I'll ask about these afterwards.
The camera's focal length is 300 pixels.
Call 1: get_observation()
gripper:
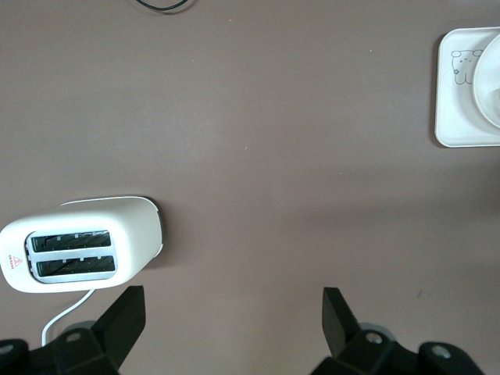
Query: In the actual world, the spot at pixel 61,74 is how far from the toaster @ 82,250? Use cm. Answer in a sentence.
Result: My estimate is 35.3 cm.
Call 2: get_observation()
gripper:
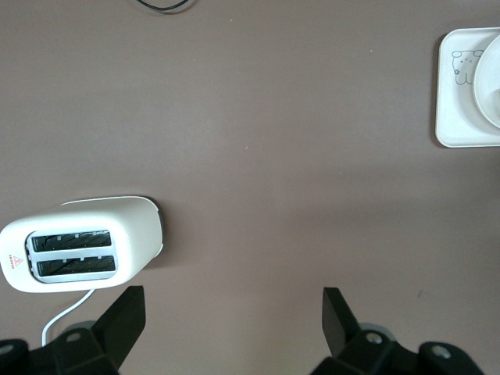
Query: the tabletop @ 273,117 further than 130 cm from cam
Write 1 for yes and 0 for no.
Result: 0
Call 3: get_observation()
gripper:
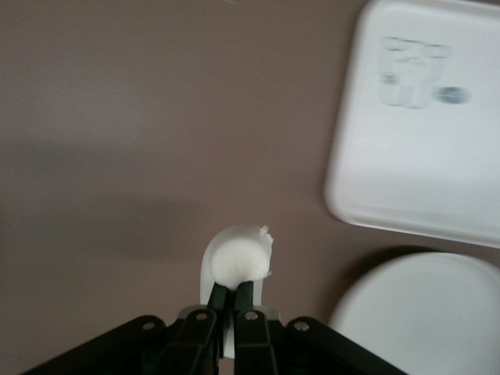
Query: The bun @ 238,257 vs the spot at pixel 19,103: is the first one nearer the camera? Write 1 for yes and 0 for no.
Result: 1
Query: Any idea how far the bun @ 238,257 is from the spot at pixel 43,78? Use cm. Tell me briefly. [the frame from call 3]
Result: About 27.4 cm apart.
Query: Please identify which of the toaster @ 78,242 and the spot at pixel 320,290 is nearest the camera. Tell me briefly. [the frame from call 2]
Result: Should be the toaster @ 78,242.
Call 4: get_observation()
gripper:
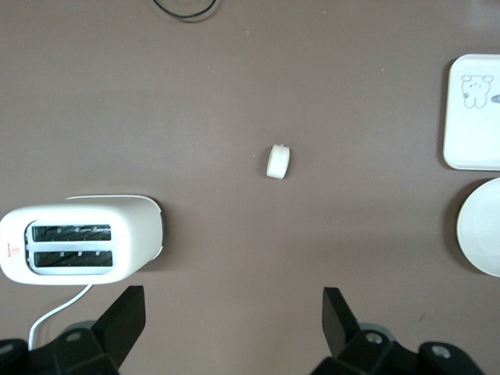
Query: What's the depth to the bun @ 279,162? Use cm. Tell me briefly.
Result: About 57.4 cm from the camera.
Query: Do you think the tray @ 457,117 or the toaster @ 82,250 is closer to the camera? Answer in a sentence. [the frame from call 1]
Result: The nearer one is the toaster.
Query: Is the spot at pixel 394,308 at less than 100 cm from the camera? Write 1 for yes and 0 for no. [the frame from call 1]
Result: 1
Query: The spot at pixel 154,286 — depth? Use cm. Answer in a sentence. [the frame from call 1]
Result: I'd estimate 64.3 cm.
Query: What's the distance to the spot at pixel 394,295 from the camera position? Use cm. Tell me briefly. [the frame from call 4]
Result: About 61.6 cm.
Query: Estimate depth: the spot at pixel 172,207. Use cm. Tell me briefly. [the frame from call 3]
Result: Estimated at 30.0 cm.
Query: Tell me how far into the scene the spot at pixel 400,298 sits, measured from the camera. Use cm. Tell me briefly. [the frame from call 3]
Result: Depth: 31.3 cm.
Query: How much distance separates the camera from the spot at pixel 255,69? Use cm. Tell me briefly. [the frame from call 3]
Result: 28.4 cm from the camera.
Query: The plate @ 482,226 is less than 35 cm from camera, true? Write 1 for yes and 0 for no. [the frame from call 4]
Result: 0
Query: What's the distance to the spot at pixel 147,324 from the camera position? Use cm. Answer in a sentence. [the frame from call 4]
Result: It's 63.3 cm away.
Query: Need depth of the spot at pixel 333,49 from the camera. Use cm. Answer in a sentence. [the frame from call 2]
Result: I'd estimate 57.9 cm.
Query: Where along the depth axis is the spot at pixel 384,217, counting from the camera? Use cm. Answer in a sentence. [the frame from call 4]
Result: The depth is 60.7 cm.
